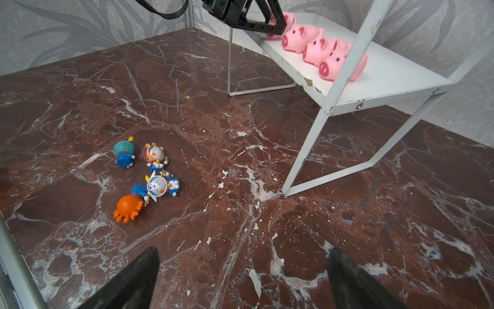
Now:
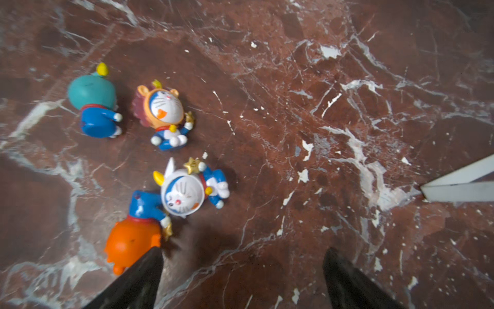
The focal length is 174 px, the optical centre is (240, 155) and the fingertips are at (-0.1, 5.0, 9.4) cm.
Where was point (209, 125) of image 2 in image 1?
[176, 163]
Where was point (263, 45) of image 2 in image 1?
[209, 131]
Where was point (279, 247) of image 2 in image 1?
[203, 217]
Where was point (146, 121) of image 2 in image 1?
[146, 157]
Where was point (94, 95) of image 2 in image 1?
[125, 148]
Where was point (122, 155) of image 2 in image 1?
[130, 175]
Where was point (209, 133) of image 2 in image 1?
[175, 166]
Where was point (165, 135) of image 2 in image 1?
[153, 163]
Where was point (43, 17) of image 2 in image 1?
[106, 120]
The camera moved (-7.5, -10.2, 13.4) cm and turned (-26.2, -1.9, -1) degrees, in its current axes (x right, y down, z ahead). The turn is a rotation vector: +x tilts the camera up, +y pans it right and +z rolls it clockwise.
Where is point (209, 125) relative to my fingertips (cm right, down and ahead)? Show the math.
Same point in image 1: (176, 163)
Lens distortion: small
With the camera's turn undone = (176, 163) rotated by (26.2, 1.9, 1) degrees = (178, 78)
Disparity in y = 78 - 125 = -47 px
Pixels from centre = 78 - 155 = -77 px
Depth = (focal length * move down - pixels from centre * move ahead) / disparity = (174 * (-10.2) - (-77) * 13.4) / (-47) = (-1774.8 - (-1031.8)) / (-47) = -743 / (-47) = 15.8 cm
Right of the camera = (x - centre x) * depth / focal length = (209 - 240) * 15.8 / 174 = -2.8 cm
Down from the camera = (y - centre y) * depth / focal length = (125 - 155) * 15.8 / 174 = -2.7 cm
From the fingertips = (right, down, depth) - fingertips = (-2.8, -2.7, 15.8) - (-0.1, 5.0, 9.4) = (-2.7, -7.7, 6.4) cm
Between the fingers? no
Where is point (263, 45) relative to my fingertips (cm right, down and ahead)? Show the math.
Same point in image 1: (209, 131)
Lens distortion: small
With the camera's turn undone = (209, 131) rotated by (26.2, 1.9, 1) degrees = (211, 37)
Disparity in x = 211 - 263 = -52 px
Pixels from centre = 211 - 240 = -29 px
Depth = (focal length * move right - pixels from centre * move ahead) / disparity = (174 * (-7.5) - (-29) * 13.4) / (-52) = (-1305 - (-388.6)) / (-52) = -916.4 / (-52) = 17.6 cm
Right of the camera: about 2.3 cm
Down from the camera: about -10.4 cm
From the fingertips = (right, down, depth) - fingertips = (2.3, -10.4, 17.6) - (-0.1, 5.0, 9.4) = (2.4, -15.4, 8.2) cm
Between the fingers? no
